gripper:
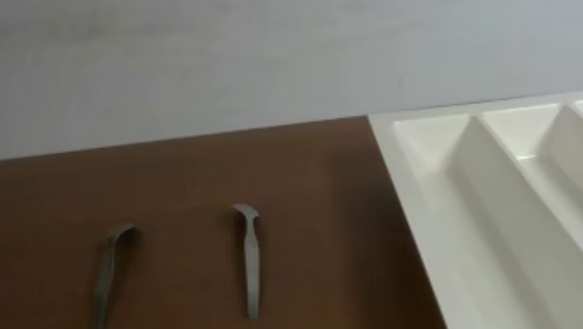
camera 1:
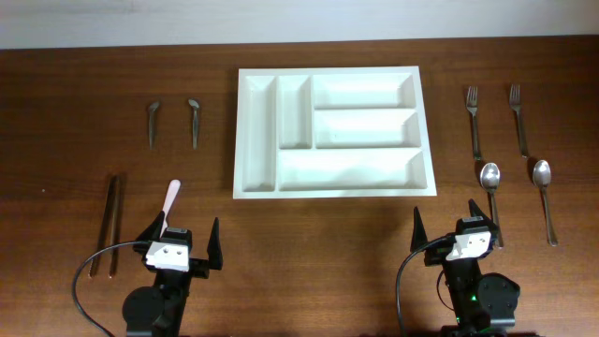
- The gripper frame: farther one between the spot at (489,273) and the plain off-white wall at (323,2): plain off-white wall at (323,2)
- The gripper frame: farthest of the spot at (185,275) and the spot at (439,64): spot at (439,64)
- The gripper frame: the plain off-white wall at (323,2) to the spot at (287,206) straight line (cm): 22.3
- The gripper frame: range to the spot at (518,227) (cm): 38.3
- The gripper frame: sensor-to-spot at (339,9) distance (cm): 58.3
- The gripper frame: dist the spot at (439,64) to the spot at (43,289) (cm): 43.0
